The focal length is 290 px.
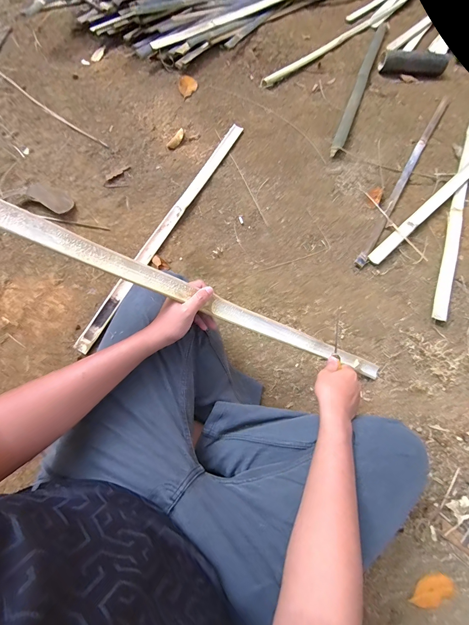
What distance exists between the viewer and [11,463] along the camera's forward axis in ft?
1.201

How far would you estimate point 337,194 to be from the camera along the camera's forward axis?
94.7 cm

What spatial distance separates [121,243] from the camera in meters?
0.862

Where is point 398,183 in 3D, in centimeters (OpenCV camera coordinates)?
(53.2, -41.8, 95.5)

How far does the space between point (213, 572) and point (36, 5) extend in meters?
1.850

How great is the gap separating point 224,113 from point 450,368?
3.632 feet

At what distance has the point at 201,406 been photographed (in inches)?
23.28

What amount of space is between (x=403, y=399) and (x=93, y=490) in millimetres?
694

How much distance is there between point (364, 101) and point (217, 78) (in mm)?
568

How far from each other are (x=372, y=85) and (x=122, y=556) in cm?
156.5

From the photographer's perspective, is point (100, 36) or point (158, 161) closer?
point (158, 161)

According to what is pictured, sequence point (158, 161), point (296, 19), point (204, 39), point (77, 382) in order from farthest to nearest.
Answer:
1. point (296, 19)
2. point (204, 39)
3. point (158, 161)
4. point (77, 382)

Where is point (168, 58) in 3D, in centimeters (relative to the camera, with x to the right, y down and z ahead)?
(-25.3, -97.9, 113.7)

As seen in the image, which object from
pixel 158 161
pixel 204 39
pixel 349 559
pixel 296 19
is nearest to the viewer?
pixel 349 559

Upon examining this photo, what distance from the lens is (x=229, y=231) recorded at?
35.46 inches

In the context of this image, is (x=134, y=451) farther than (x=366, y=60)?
No

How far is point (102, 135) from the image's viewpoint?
3.413 ft

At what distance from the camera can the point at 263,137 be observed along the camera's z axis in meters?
1.034

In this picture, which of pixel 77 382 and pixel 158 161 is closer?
pixel 77 382

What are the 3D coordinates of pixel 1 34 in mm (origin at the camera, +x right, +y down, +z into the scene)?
(-957, -1145, 1211)

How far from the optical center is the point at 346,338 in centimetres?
77.2

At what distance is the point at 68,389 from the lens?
0.409 meters

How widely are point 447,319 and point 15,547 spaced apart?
94.9 cm
